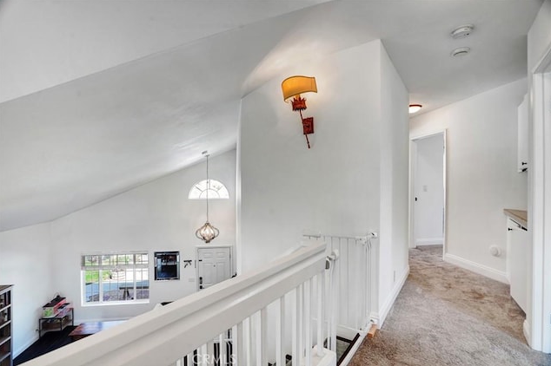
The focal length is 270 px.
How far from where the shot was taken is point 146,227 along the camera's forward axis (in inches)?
301

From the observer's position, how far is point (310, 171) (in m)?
2.86

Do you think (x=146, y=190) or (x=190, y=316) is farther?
(x=146, y=190)

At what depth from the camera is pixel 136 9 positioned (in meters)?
1.28

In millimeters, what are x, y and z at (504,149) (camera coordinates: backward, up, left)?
(-3388, 423, -2890)

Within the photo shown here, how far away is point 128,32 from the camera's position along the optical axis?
4.52 ft

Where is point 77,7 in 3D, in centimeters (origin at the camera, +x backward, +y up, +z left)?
(-116, 76, 86)

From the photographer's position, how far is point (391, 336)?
2.14 meters

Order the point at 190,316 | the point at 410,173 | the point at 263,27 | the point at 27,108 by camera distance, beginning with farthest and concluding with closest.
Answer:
1. the point at 410,173
2. the point at 263,27
3. the point at 27,108
4. the point at 190,316

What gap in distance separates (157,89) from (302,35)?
1.23m

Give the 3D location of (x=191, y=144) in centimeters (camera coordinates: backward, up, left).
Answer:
(-456, 66, 142)

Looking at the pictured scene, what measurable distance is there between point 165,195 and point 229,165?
2.04 meters

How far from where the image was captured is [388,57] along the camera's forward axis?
263 centimetres

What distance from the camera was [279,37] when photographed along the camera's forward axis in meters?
2.10

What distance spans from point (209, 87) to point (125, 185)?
451 cm

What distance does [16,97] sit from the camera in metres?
1.36

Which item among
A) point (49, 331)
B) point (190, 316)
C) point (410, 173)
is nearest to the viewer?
point (190, 316)

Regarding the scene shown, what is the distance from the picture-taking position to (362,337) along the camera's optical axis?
2.10m

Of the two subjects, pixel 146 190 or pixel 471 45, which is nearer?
pixel 471 45

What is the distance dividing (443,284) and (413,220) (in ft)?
7.01

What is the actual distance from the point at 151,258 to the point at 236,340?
25.6 feet

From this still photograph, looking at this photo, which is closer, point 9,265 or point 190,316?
point 190,316

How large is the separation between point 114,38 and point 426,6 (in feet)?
6.73
